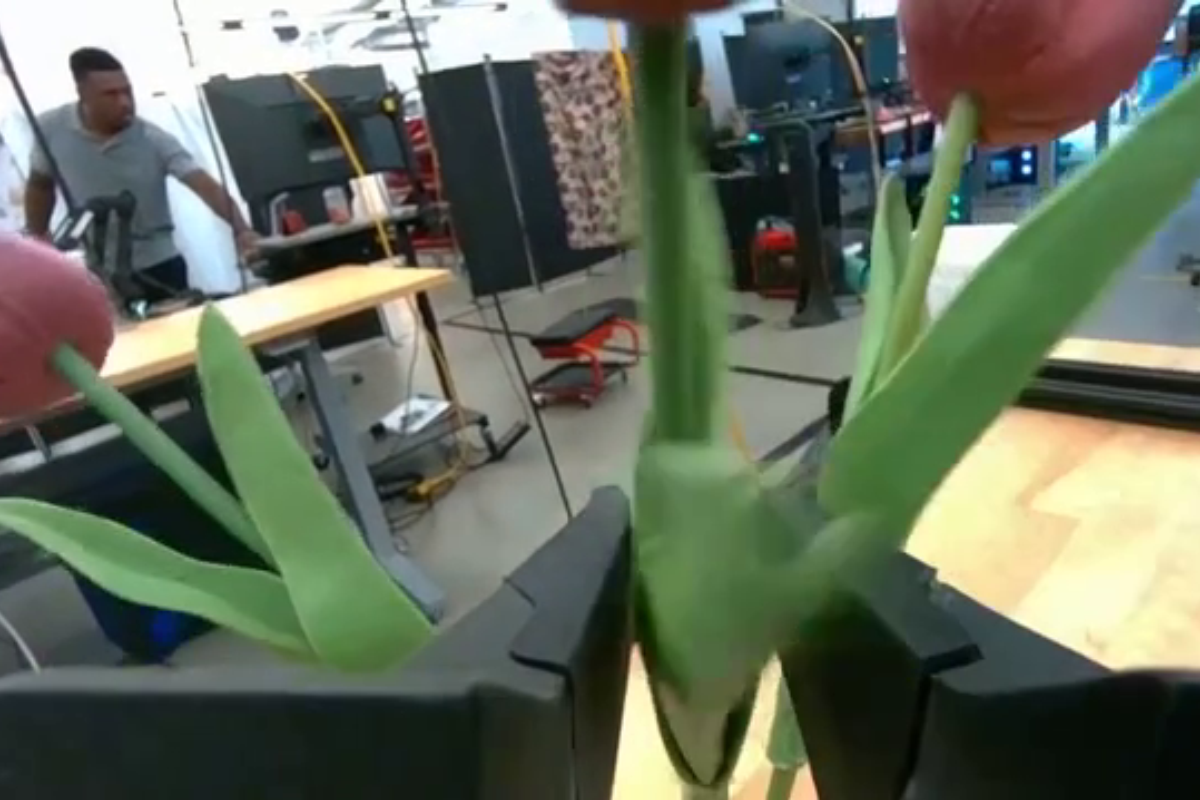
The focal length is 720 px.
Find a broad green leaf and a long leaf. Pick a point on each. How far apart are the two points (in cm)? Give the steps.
Broad green leaf: at (366, 625), depth ≈ 12.0 cm
Long leaf: at (965, 371), depth ≈ 8.8 cm
Gap across the image ≈ 9.4 cm
Depth gap = 12.0 - 8.8 = 3.2 cm
Straight-line distance = √(gap across the image² + depth gap²) = √(9.4² + 3.2²) = 9.9 cm
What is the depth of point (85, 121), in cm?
254.6
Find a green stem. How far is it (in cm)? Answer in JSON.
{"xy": [960, 125], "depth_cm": 11.5}
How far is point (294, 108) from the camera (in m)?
2.328
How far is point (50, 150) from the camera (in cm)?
252.1
